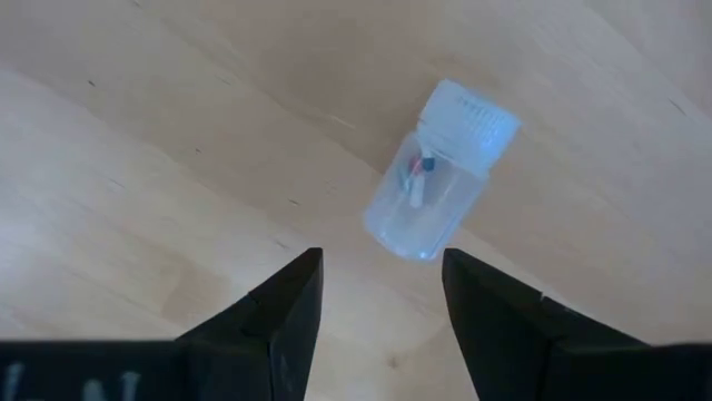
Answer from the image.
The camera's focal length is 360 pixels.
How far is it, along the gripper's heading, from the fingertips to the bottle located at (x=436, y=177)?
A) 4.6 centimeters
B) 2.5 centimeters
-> A
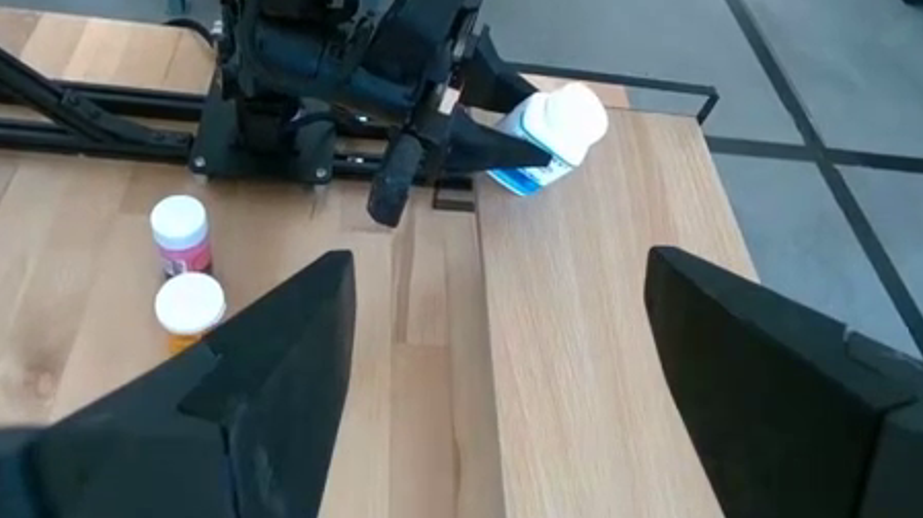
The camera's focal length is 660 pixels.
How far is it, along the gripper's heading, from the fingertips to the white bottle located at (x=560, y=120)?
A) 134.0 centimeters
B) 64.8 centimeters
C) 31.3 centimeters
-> C
